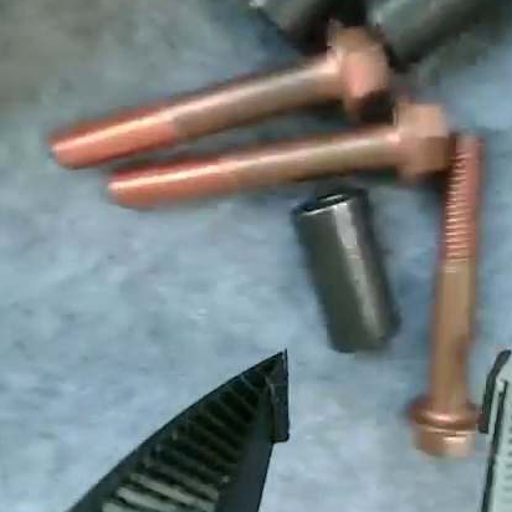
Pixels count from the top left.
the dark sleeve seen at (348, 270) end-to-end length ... 3.6 centimetres
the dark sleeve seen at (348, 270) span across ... 1.6 centimetres
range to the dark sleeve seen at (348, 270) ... 11.8 centimetres
